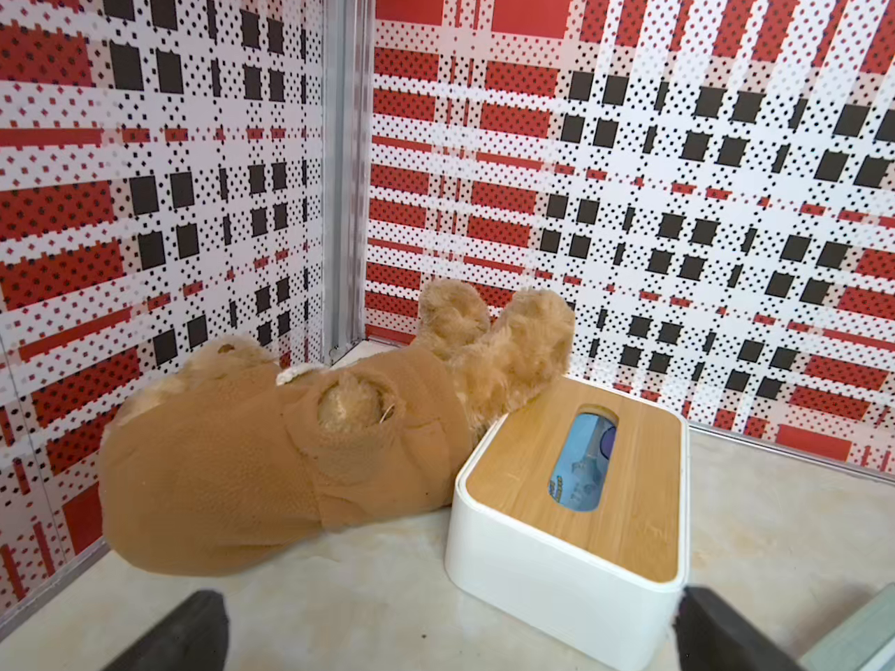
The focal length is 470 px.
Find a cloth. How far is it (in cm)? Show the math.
Position in the image: (228, 478)
Edge pixels: (103, 512), (459, 402)
Apparent span = √((459 − 103)² + (512 − 402)²) = 373 px
True span ≈ 20.3 cm
Depth = focal length × true span / apparent span = 470 × 20.3 / 373 = 25.6 cm
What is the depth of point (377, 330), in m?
0.61
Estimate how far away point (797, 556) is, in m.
0.33
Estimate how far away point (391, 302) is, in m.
0.59
